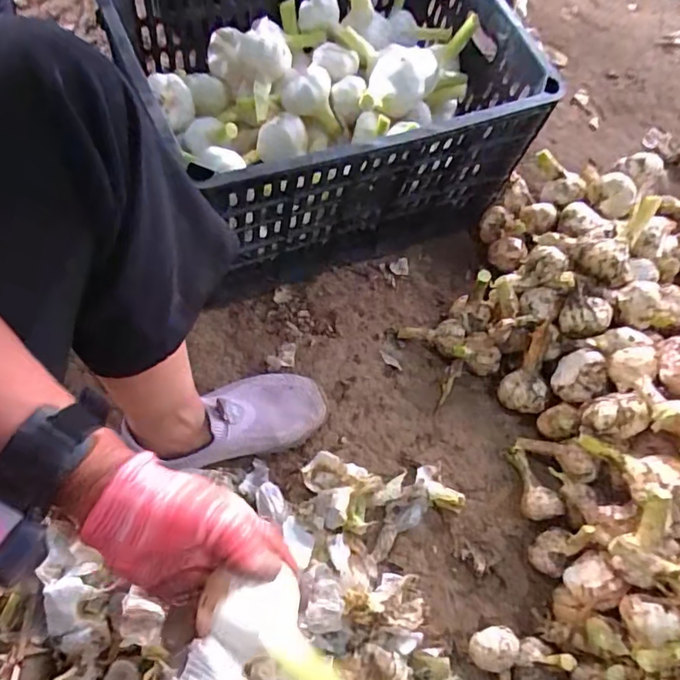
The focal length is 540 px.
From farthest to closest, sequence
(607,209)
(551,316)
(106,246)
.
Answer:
(607,209) > (551,316) > (106,246)

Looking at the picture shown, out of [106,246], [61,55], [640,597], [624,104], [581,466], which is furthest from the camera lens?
[624,104]

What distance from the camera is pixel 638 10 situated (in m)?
0.982

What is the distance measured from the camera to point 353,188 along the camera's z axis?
0.599 m

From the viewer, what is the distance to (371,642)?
520 mm

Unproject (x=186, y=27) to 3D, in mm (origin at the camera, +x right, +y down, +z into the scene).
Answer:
(-180, -361, 647)

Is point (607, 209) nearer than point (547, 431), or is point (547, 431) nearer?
point (547, 431)

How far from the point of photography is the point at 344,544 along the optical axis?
0.549m

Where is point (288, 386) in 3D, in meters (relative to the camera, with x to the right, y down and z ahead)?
(-0.060, 0.054, 0.608)

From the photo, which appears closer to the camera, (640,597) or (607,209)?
(640,597)

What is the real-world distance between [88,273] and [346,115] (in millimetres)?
372

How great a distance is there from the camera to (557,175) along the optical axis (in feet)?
2.566

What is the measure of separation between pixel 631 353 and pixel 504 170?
272mm

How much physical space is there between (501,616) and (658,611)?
0.514 ft

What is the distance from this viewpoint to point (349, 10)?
0.686m

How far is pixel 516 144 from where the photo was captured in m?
0.648

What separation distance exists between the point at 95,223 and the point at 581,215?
0.609m

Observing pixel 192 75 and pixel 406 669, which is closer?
pixel 406 669

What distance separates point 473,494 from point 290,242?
364mm

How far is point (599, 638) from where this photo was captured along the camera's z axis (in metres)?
0.478

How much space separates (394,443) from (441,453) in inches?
2.23

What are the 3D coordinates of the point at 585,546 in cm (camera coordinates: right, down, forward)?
(25.0, 21.2, 54.1)

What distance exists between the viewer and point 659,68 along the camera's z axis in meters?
0.912
